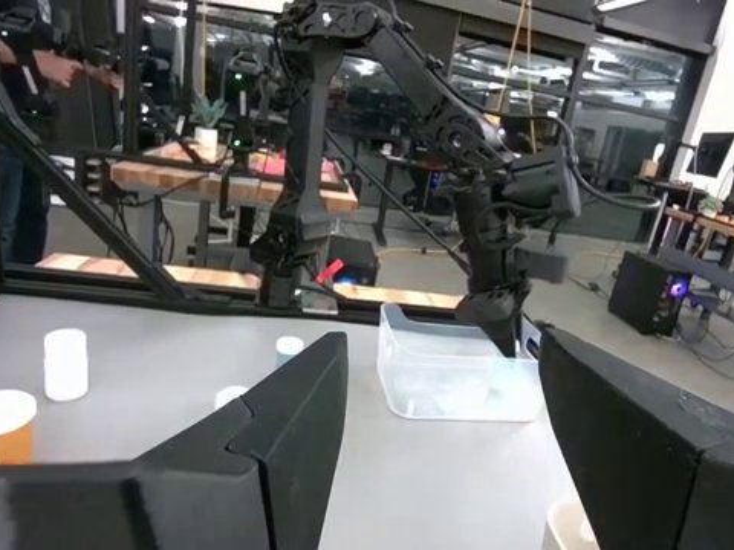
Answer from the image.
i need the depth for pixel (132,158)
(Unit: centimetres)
approximately 172.6 centimetres
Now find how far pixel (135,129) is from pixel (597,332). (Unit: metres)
approximately 2.821 metres
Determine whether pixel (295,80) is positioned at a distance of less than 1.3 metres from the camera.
yes
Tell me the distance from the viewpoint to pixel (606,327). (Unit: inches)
approximately 126.6 inches
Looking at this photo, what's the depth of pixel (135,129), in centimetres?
approximately 184.5 centimetres
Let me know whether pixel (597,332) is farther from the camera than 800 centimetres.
no
